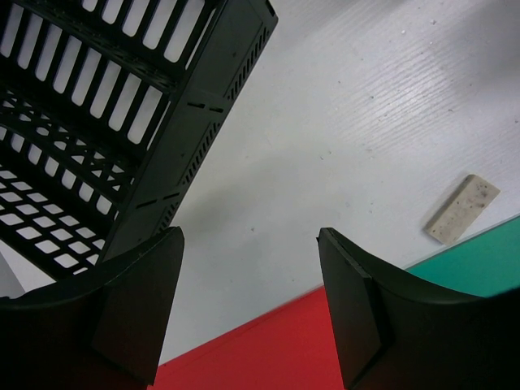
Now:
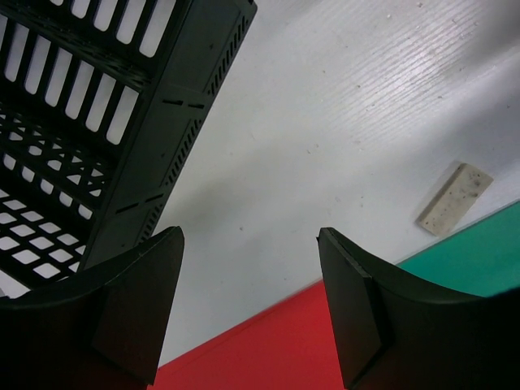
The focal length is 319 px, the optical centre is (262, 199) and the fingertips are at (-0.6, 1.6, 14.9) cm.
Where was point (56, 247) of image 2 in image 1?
[75, 239]
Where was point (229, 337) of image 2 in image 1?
[234, 337]
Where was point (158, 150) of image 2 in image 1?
[179, 150]
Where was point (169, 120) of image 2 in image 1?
[191, 122]
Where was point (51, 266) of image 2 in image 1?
[70, 256]
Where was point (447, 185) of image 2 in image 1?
[454, 195]
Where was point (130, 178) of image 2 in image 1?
[152, 175]
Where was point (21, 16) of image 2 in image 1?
[59, 20]
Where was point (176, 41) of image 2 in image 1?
[204, 49]
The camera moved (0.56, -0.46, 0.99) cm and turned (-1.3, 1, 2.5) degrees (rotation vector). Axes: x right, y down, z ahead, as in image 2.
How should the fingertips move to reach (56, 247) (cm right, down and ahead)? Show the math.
Match in image 1: (75, 239)
Lens distortion: small
With the camera's turn undone = (75, 239) rotated by (1.3, -1, -2.5) degrees = (70, 240)
Disparity in x = 70 - 56 = 14 px
Pixels from centre = 70 - 262 = -192 px
Depth = (focal length * move right - pixels from centre * move ahead) / disparity = (319 * 0.56 - (-192) * 0.99) / 14 = (178.64 - (-190.08)) / 14 = 368.72 / 14 = 26.3 cm
Right of the camera ≈ -17.2 cm
Down from the camera ≈ 4.0 cm
From the fingertips = (right, down, depth) - fingertips = (-17.2, 4.0, 26.3) - (-0.6, 1.6, 14.9) = (-16.6, 2.4, 11.4) cm
Between the fingers? no
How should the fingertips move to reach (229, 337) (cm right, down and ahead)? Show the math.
Match in image 1: (234, 337)
Lens distortion: small
With the camera's turn undone = (234, 337) rotated by (1.3, -1, -2.5) degrees = (235, 330)
Disparity in y = 330 - 337 = -7 px, too small to triangulate
Depth by eye ≈ 29.8 cm
Right of the camera = (x - centre x) * depth / focal length = (229 - 262) * 29.8 / 319 = -3.1 cm
Down from the camera = (y - centre y) * depth / focal length = (337 - 199) * 29.8 / 319 = 12.9 cm
From the fingertips = (right, down, depth) - fingertips = (-3.1, 12.9, 29.8) - (-0.6, 1.6, 14.9) = (-2.5, 11.3, 14.9) cm
Between the fingers? no
